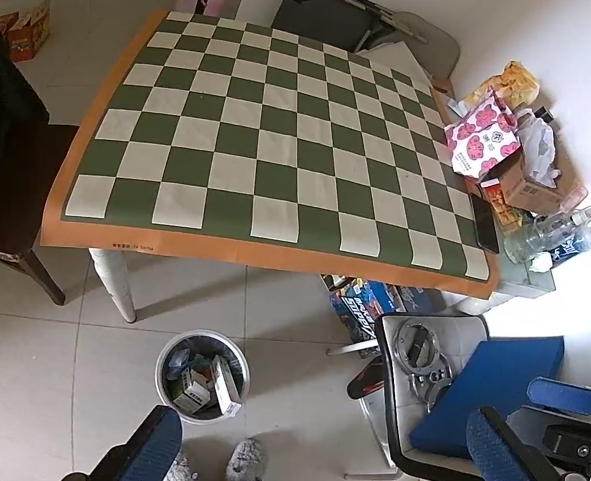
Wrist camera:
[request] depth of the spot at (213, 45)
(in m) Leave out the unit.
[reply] 0.733
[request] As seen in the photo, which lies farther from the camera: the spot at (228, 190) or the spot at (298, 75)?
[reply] spot at (298, 75)
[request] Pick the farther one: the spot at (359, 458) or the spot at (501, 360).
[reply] spot at (359, 458)
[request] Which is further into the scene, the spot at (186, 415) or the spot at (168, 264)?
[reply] spot at (168, 264)
